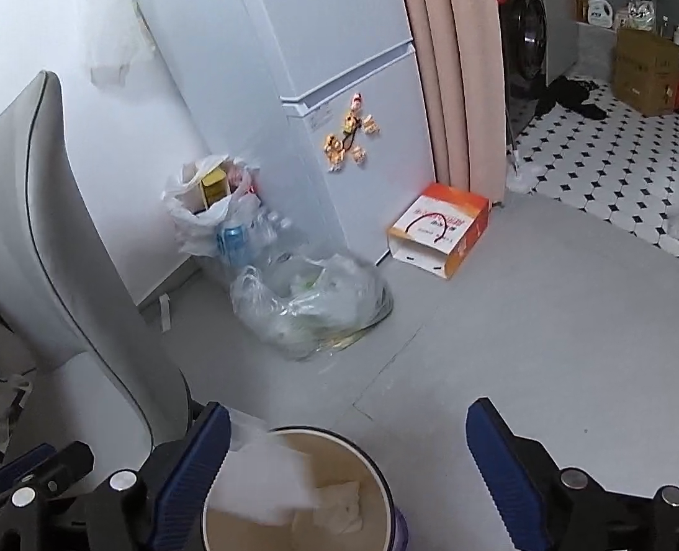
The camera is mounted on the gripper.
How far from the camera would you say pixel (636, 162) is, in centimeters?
Looks like 119.5 cm.
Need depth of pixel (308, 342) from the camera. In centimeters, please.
About 94.4 cm from the camera.
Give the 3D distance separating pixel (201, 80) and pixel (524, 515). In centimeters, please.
Just about 105.3 cm.
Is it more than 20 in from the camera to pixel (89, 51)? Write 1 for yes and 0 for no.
1
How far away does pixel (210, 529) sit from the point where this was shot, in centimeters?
Around 37.9 cm.
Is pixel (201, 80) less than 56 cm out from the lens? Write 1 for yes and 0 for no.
0
